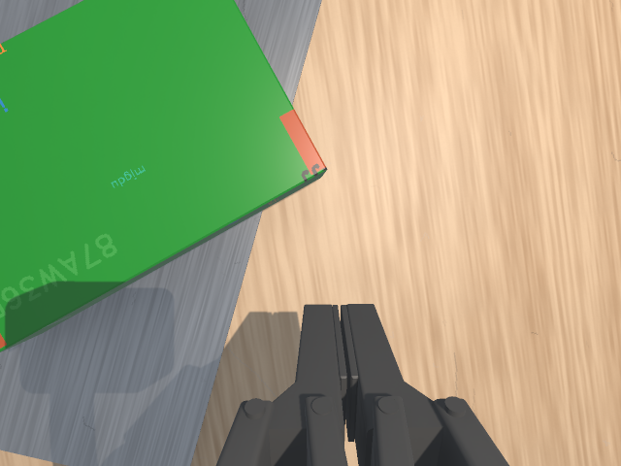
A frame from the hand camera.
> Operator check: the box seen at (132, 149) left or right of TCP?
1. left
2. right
1
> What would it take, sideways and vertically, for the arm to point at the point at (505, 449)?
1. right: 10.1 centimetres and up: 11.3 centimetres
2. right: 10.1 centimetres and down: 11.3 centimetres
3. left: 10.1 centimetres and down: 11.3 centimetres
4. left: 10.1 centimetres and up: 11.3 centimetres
2
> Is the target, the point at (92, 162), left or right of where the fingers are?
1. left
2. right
1
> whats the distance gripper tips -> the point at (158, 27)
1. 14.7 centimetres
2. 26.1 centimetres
1
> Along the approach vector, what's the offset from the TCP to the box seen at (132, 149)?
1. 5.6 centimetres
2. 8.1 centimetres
1
